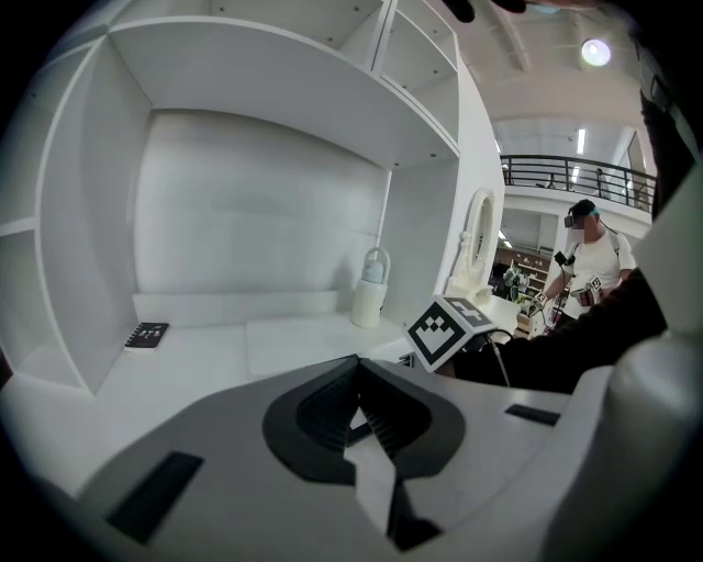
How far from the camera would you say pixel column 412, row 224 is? about 44.7 cm
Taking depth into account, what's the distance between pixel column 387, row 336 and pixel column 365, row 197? about 43.0 cm
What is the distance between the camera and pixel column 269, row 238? about 38.6 cm
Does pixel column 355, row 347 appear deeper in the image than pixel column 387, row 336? nope
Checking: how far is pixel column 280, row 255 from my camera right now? about 41.4 cm
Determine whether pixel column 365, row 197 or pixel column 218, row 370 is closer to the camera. pixel column 218, row 370
